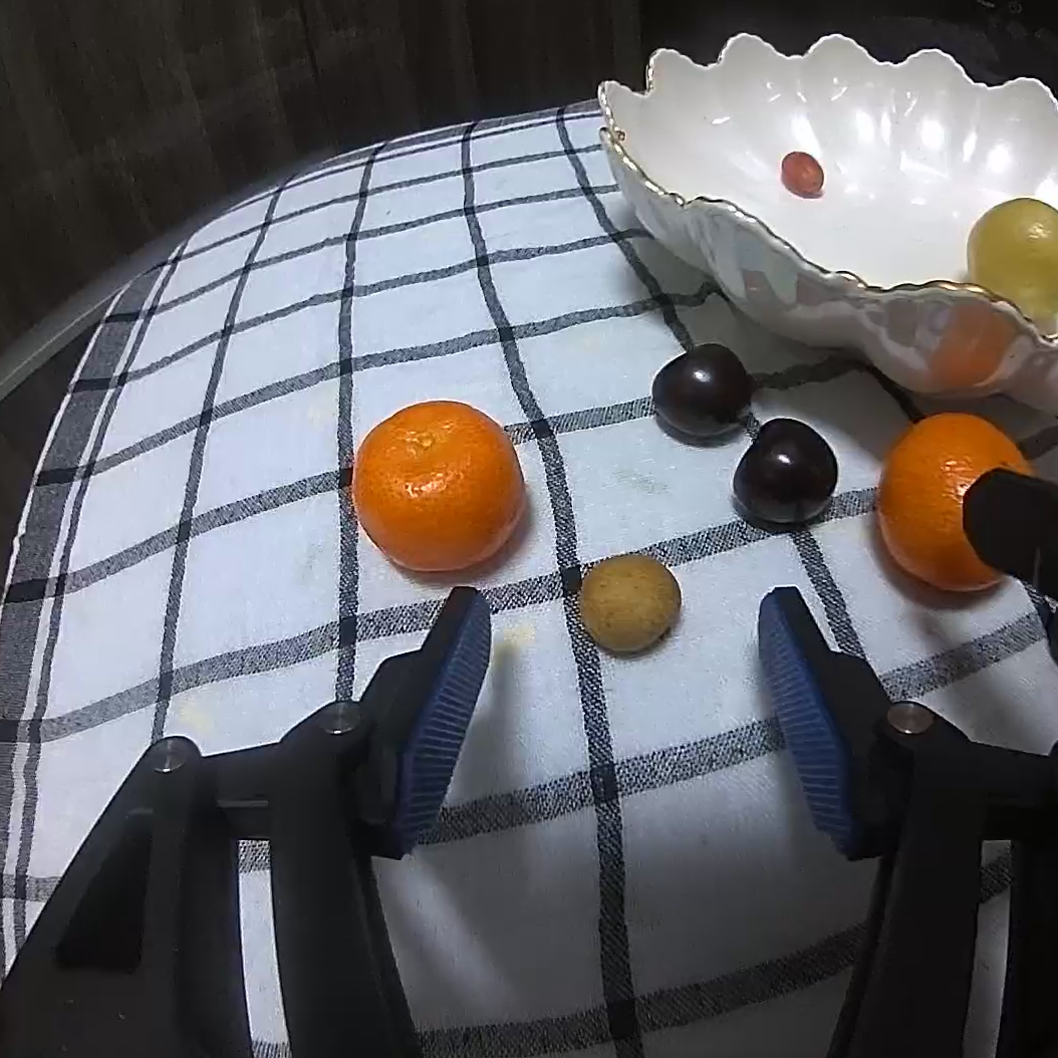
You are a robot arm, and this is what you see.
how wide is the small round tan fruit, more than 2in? No
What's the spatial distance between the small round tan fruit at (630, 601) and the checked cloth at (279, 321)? 7.8in
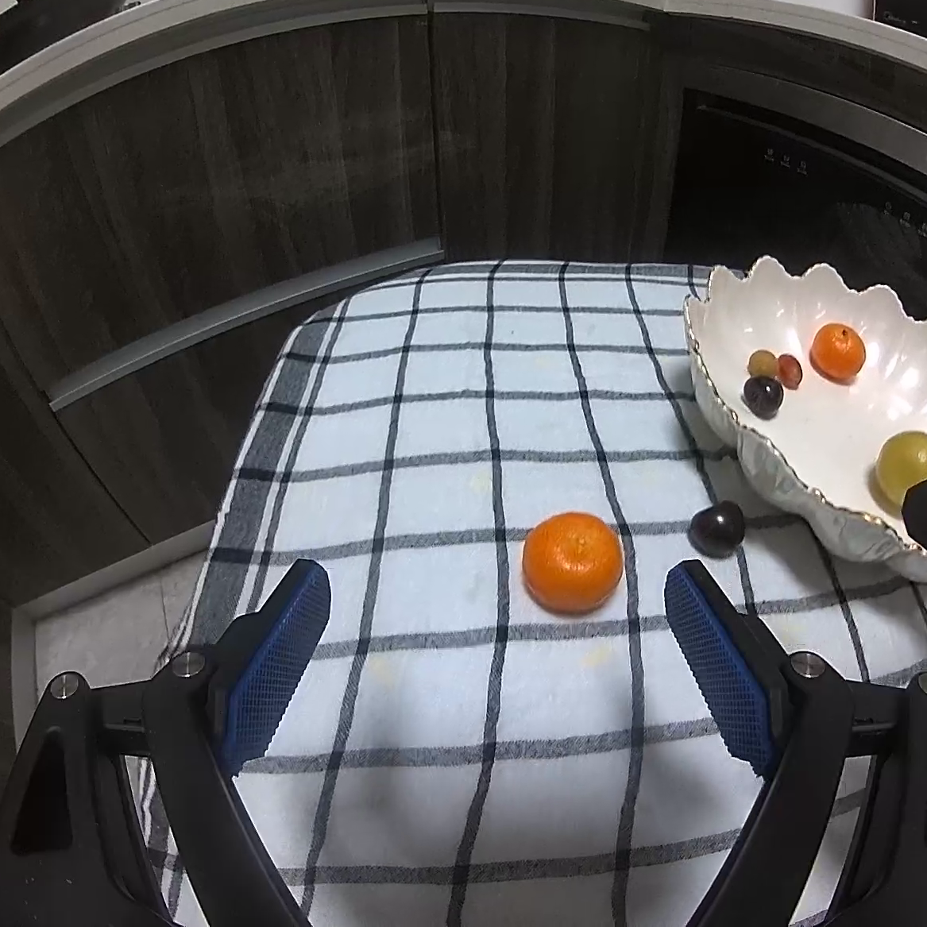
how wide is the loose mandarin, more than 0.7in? Yes
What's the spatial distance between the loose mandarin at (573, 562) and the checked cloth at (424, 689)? 3.2in
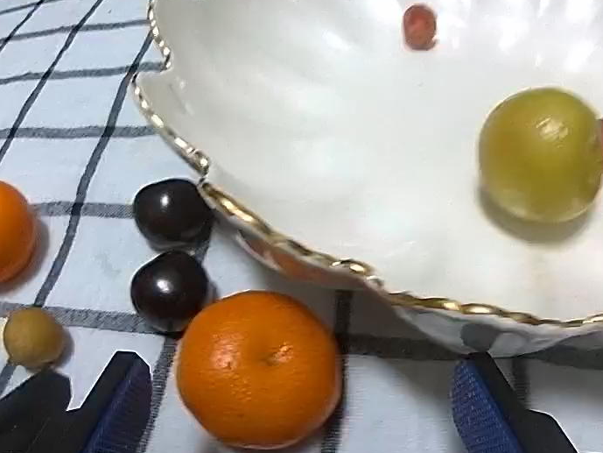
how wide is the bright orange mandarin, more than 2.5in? No
